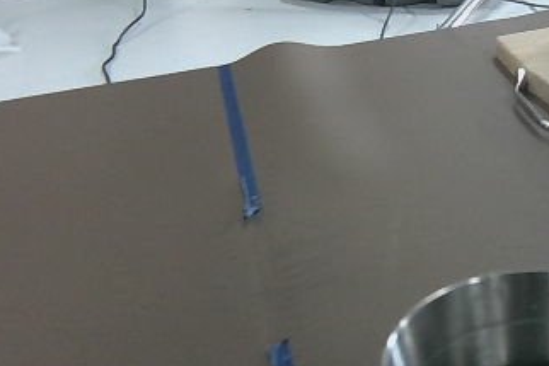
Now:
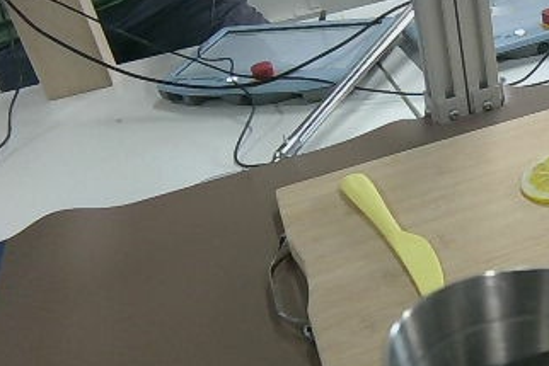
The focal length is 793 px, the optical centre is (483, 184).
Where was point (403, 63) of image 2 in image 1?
out of view
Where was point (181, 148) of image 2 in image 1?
[323, 34]
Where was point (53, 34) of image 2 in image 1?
out of view
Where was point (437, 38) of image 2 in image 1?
out of view
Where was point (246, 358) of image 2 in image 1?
[518, 156]
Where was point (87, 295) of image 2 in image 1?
[335, 106]
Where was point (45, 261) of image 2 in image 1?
[278, 80]
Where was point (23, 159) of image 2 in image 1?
[161, 32]
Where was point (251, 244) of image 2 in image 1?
[481, 79]
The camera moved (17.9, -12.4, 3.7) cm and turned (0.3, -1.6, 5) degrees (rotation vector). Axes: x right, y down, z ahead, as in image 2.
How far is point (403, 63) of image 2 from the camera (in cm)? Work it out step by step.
Match in image 1: out of view, so can't triangulate
Depth by eye ≈ 109.9 cm
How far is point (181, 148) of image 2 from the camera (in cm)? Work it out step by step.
Match in image 1: (323, 34)
Lens distortion: small
Corrected for the turn = (323, 34) rotated by (-0.3, 1.6, -5) degrees = (334, 53)
Disparity in x = 334 − 181 = 153 px
Pixels from centre = 334 − 483 = -149 px
Depth = (focal length × move right − pixels from centre × move ahead) ÷ disparity = (793 × 17.9 − (-149) × 3.7) ÷ 153 = (14194.7 − (-551.3)) ÷ 153 = 14746 ÷ 153 = 96.4 cm
